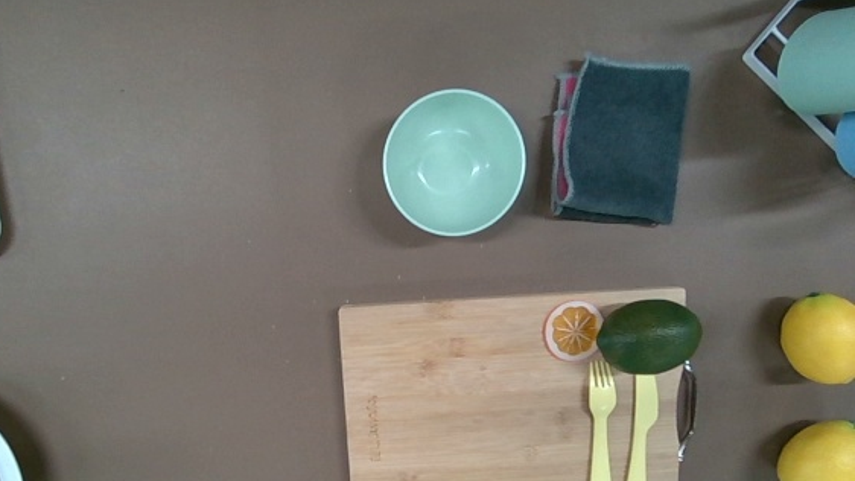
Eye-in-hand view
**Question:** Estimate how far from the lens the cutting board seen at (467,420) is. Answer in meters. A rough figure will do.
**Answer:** 0.58

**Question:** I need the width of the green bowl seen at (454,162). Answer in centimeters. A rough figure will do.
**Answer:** 12

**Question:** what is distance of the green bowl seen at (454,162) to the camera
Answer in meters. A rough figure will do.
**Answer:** 0.53

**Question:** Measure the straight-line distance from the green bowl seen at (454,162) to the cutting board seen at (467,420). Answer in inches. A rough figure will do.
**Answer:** 10

